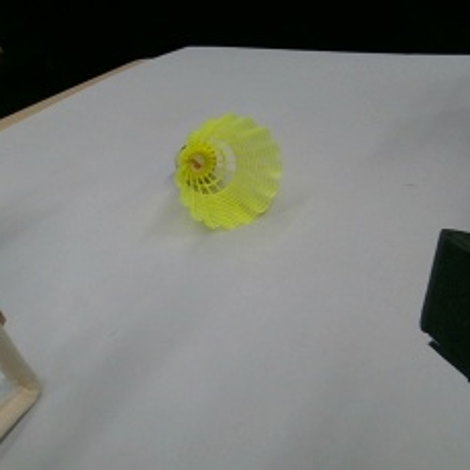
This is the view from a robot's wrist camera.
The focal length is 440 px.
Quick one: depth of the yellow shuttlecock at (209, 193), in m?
about 0.272 m

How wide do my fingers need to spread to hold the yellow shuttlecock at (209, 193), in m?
about 0.061 m

